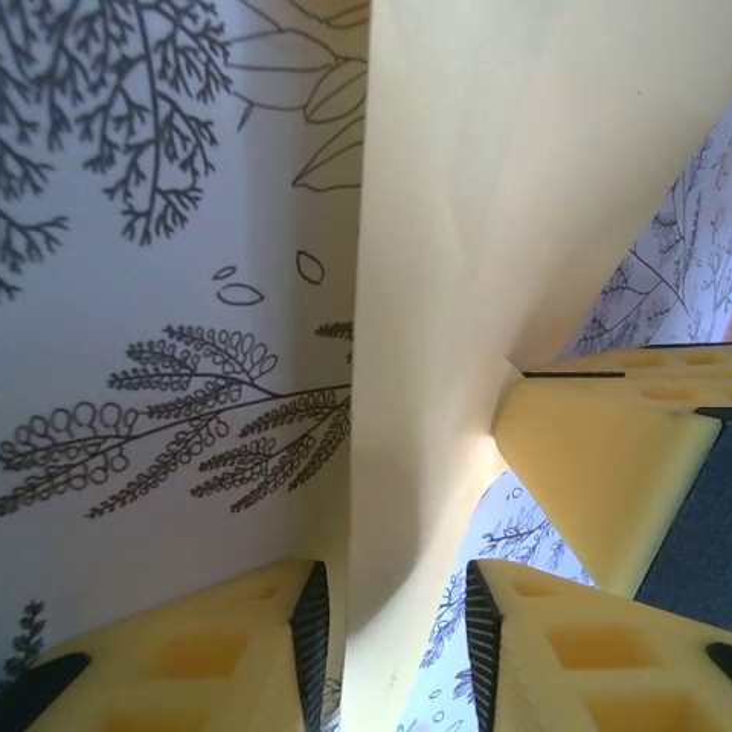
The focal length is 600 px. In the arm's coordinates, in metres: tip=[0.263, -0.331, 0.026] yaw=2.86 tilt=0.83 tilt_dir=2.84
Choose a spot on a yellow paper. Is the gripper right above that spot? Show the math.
Yellow paper: at (536, 125)
Spot straight below the gripper: (357, 556)
Gap right in the picture ≈ 0.042 m
Gap up in the picture ≈ 0.063 m
Picture right, in the arm's axes = (cos(yaw), sin(yaw)) = (cos(2.86), sin(2.86)) = (-0.961, 0.278)
Picture up, in the arm's axes = (-sin(yaw), cos(yaw)) = (-0.278, -0.961)
Move = gap right × picture right + gap up × picture up = 0.042 × (-0.961, 0.278) + 0.063 × (-0.278, -0.961) = (-0.058, -0.049) m
Goal = tip + move = (0.263, -0.331) + (-0.058, -0.049) = (0.205, -0.380) m
Distance to move = √((-0.058)² + (-0.049)²) = 0.076 m
Lined up (within 0.02 m)? 0.076 ≥ 0.02, so no
